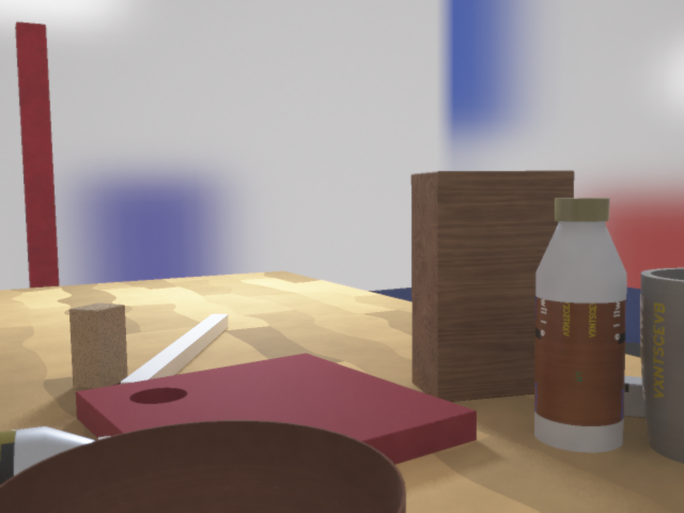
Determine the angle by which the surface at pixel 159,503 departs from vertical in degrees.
42 degrees

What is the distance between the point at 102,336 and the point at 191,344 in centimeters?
10.9 cm

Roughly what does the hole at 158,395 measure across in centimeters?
3.7 cm

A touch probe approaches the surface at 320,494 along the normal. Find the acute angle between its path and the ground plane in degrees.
35 degrees

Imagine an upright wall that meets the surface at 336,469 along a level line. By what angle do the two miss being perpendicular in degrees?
77 degrees

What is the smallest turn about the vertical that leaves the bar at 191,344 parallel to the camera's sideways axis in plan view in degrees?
87 degrees

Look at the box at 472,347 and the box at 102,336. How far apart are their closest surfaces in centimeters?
22.7 cm

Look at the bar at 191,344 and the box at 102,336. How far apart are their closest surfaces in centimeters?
1.5 cm

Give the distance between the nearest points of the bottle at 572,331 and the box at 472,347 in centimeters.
6.0 cm

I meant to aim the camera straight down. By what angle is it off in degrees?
85 degrees

